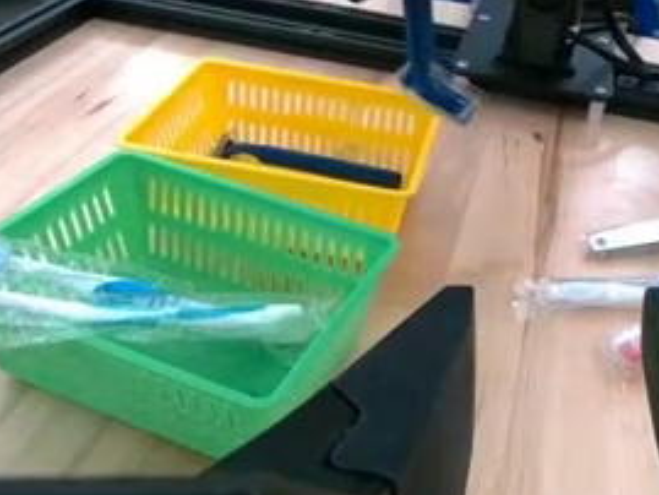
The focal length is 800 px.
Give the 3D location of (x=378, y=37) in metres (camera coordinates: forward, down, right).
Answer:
(0.645, -0.171, 0.041)

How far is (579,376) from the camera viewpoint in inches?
14.51

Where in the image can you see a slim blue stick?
[429, 62]

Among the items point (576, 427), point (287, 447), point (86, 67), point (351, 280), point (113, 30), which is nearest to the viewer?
point (287, 447)

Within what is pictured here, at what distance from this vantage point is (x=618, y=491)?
318mm

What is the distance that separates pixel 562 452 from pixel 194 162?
22.3 centimetres

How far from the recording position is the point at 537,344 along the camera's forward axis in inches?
15.25

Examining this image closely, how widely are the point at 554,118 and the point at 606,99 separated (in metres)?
0.04

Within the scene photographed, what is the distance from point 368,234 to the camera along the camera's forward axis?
14.14 inches

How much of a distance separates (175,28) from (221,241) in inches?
12.99

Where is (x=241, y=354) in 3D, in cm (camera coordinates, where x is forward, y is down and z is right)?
(37.1, 4.7, -3.7)

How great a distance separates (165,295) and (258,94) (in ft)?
0.63

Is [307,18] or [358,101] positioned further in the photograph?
[307,18]

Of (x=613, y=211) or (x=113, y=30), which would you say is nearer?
(x=613, y=211)

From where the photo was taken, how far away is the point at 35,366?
347mm

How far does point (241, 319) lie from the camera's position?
0.35 metres

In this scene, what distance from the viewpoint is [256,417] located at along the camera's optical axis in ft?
0.95

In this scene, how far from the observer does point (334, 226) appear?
368 millimetres
